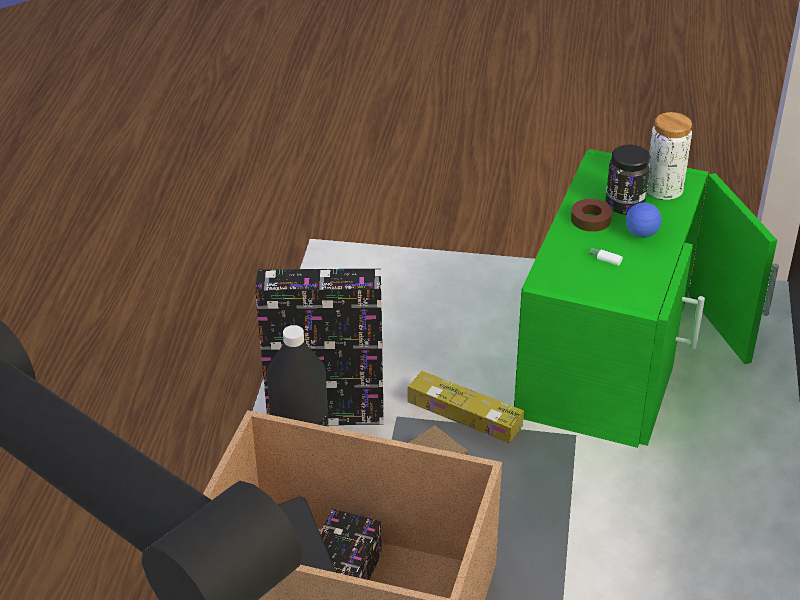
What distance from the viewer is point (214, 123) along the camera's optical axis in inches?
171.12

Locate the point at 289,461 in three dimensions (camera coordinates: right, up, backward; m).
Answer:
(-0.163, -0.239, -2.067)

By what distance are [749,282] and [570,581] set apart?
623 mm

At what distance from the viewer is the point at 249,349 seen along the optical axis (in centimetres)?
353.7

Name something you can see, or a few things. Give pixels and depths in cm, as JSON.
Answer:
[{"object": "plug", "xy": [606, 256], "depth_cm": 221.0}, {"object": "ball", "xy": [643, 220], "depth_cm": 222.7}]

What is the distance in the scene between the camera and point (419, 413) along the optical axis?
234.5 centimetres

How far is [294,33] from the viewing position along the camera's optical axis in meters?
4.779

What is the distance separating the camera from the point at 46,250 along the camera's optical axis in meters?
3.856

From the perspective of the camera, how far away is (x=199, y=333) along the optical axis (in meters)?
3.585

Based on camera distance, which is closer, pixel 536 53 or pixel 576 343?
pixel 576 343

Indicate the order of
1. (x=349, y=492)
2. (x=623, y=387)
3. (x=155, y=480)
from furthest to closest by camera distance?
(x=623, y=387) > (x=349, y=492) > (x=155, y=480)

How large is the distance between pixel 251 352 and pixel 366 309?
140.8 centimetres

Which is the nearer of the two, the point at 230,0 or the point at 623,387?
the point at 623,387

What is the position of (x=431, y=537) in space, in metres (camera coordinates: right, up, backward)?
(0.047, -0.354, -2.085)

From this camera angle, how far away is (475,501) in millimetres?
2007

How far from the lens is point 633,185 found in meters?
2.270

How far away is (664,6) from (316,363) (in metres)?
3.237

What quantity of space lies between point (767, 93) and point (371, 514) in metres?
2.841
